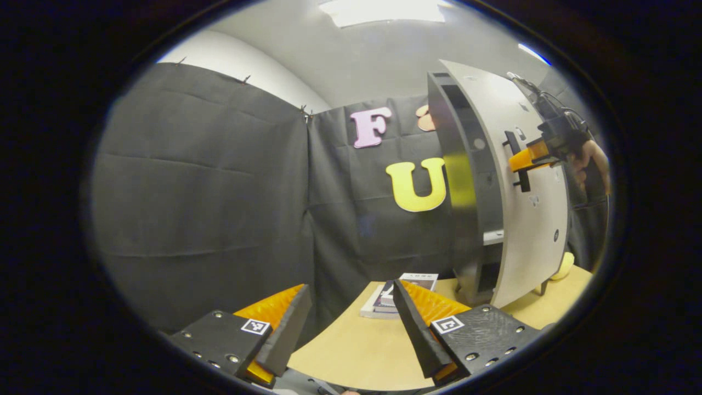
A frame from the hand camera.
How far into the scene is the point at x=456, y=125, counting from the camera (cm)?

It's about 42.7cm away.

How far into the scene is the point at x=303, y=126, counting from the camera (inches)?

That's 49.7in.

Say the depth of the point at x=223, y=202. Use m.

0.610m, roughly.

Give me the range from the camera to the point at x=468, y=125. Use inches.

The depth is 25.9in.

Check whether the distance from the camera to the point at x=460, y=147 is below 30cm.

no

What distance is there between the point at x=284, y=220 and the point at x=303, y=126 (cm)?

86.4cm or so.

